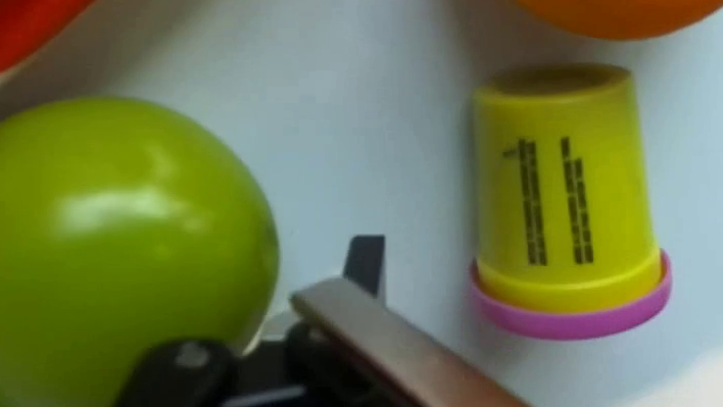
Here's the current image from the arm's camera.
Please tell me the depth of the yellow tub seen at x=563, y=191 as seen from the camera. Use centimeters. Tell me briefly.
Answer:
The distance between the lens and the yellow tub seen at x=563, y=191 is 16.8 centimeters.
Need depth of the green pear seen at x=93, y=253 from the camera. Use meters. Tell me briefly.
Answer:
Measured from the camera, the green pear seen at x=93, y=253 is 0.138 meters away.
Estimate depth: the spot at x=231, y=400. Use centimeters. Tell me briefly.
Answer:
Looking through the camera, the spot at x=231, y=400 is about 11.0 centimeters away.
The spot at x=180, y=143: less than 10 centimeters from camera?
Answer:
No
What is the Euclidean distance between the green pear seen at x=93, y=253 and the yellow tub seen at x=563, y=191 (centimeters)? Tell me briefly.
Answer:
The green pear seen at x=93, y=253 and the yellow tub seen at x=563, y=191 are 9.8 centimeters apart.
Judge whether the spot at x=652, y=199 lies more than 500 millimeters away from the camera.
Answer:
No
